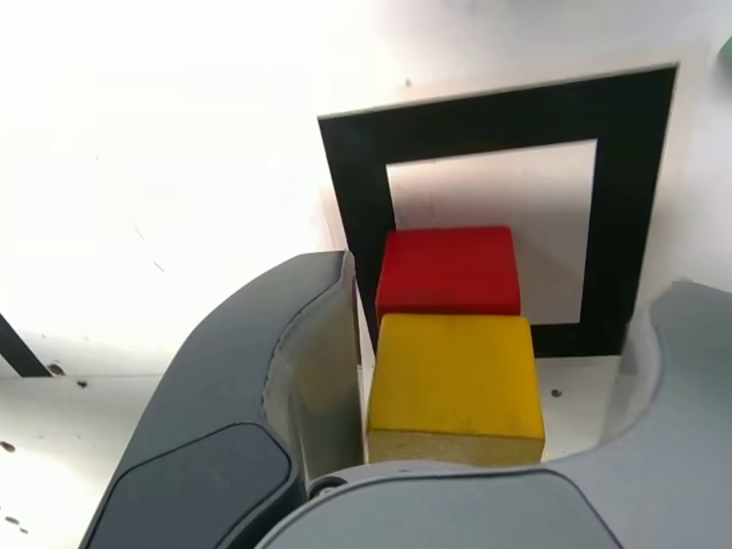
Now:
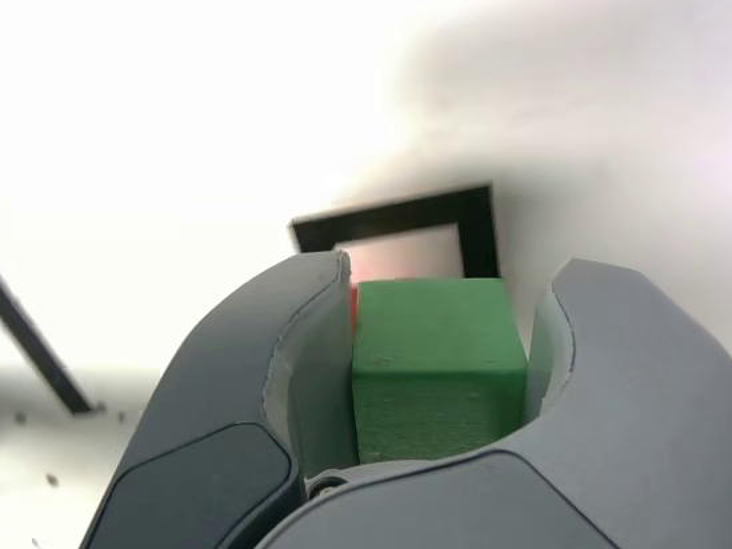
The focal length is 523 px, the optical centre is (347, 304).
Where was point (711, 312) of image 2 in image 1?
out of view
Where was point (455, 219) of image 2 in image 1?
[592, 135]
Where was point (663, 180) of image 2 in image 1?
out of view
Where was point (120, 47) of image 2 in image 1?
out of view
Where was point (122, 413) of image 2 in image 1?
[83, 381]
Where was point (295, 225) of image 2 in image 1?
[322, 121]
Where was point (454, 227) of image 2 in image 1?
[589, 146]
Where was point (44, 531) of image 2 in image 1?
[7, 497]
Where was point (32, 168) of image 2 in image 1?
out of view
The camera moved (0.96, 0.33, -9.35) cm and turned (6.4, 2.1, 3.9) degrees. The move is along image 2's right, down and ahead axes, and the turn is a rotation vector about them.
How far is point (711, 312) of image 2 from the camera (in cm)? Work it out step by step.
Match in image 1: out of view, so can't triangulate
Depth by eye ≈ 26.4 cm
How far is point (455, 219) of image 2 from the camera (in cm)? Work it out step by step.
Match in image 1: (592, 135)
Lens distortion: small
Corrected for the turn = (592, 135) rotated by (-6.4, -2.1, -3.9) degrees = (553, 185)
Disparity in x = 553 - 455 = 98 px
Pixels from centre = 553 - 347 = 206 px
Depth = (focal length * move right - pixels from centre * move ahead) / disparity = (523 * 0.96 - 206 * (-9.35)) / 98 = (502.08 - (-1926.1)) / 98 = 2428.18 / 98 = 24.8 cm
